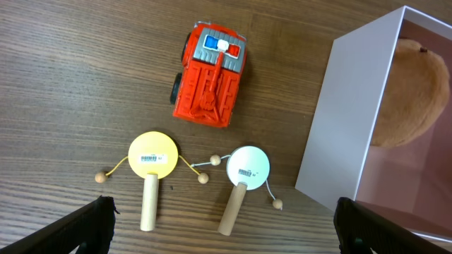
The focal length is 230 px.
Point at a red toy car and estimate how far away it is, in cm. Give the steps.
Pixel: (203, 97)
Edges: (184, 67), (238, 82)
Apparent size = sqrt((238 - 184)**2 + (82 - 67)**2) = 56 px
Actual size ~ 4.6 cm
Depth = focal length * actual size / apparent size = 230 * 4.6 / 56 = 18.9 cm
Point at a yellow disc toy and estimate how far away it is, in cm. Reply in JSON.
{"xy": [152, 156], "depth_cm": 23.7}
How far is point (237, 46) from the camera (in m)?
0.188
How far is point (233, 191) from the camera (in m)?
0.255
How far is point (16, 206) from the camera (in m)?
0.222
